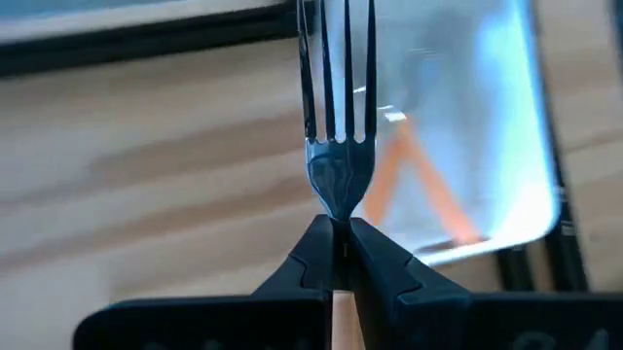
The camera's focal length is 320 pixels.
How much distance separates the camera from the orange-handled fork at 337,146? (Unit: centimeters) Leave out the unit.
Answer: 10.3
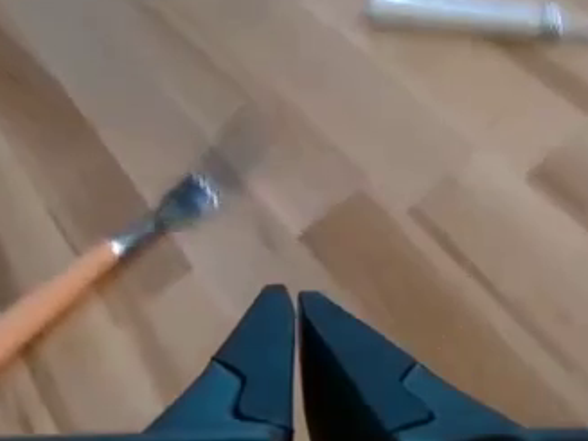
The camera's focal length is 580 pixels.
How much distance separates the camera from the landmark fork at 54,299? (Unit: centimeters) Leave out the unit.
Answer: 25.7
